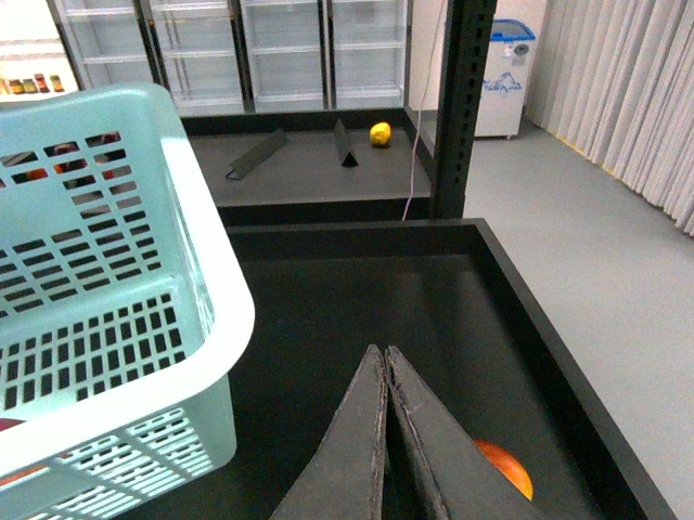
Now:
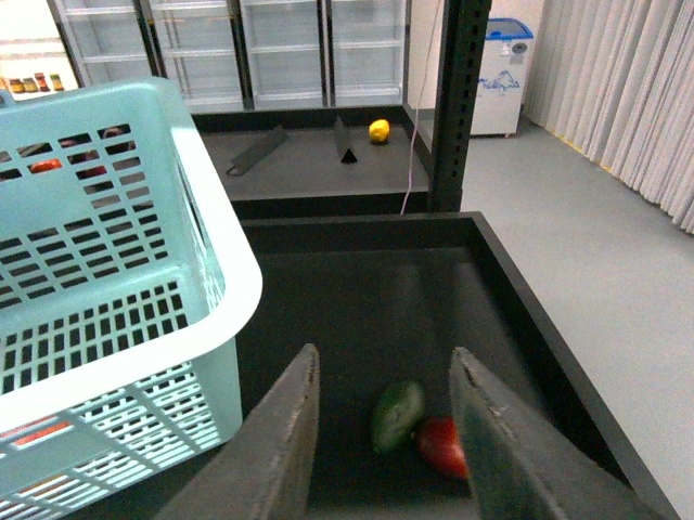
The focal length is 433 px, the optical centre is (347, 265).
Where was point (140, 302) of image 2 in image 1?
[132, 316]
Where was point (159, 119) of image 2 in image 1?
[151, 127]
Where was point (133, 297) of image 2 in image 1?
[125, 310]
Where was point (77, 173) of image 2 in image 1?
[65, 183]
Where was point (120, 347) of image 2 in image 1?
[111, 365]
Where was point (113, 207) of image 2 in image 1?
[103, 217]
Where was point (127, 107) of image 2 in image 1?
[116, 114]
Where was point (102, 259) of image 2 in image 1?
[92, 271]
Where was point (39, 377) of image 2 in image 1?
[25, 398]
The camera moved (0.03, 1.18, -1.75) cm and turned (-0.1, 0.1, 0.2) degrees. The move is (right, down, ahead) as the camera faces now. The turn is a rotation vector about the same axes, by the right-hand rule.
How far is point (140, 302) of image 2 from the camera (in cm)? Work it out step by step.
In image 1: (132, 316)
Lens distortion: small
Corrected for the turn = (132, 316) rotated by (0.1, -0.1, -0.2) degrees = (131, 316)
Parallax in y = 316 - 302 = 14 px
Pixels from centre = 316 - 265 = 51 px
Depth = (focal length × move down - pixels from centre × move ahead) / parallax = (433 × 1.18 - 51 × (-1.75)) / 14 = (510.94 - (-89.25)) / 14 = 600.19 / 14 = 42.9 cm
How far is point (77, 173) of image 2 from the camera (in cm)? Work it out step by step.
In image 1: (65, 183)
Lens distortion: small
Corrected for the turn = (65, 183) rotated by (0.1, -0.1, -0.2) degrees = (64, 183)
Parallax in x = 64 - 77 = -13 px
Pixels from centre = 64 - 347 = -283 px
Depth = (focal length × move right - pixels from centre × move ahead) / parallax = (433 × 0.03 - (-283) × (-1.75)) / (-13) = (12.99 - 495.25) / (-13) = -482.26 / (-13) = 37.1 cm
